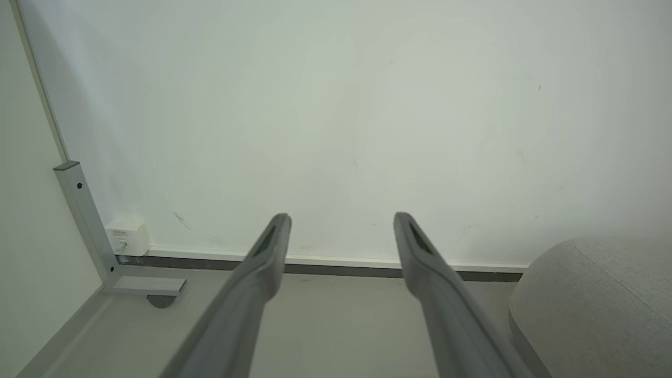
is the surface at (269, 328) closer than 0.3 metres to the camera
No.
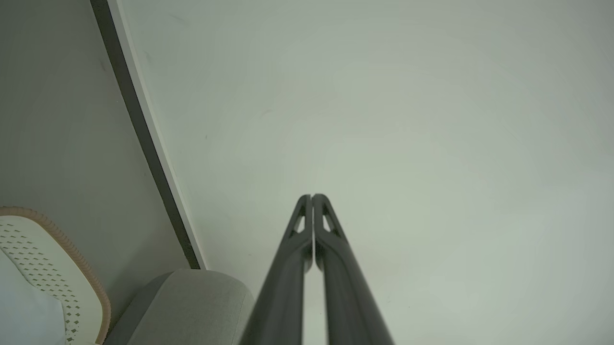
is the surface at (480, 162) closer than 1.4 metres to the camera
Yes.
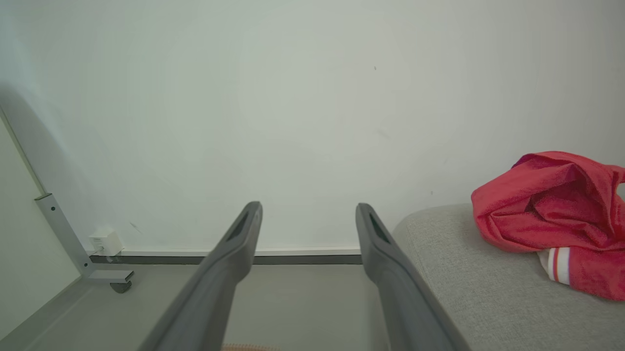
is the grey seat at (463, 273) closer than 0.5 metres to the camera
Yes.
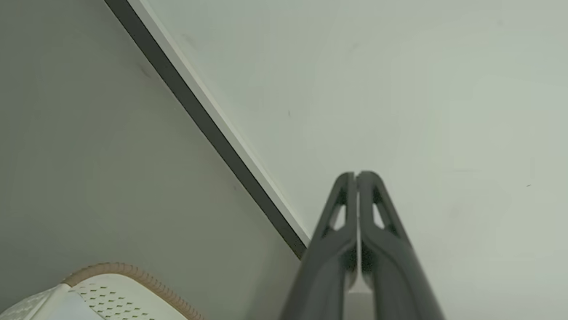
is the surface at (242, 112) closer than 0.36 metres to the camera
No.
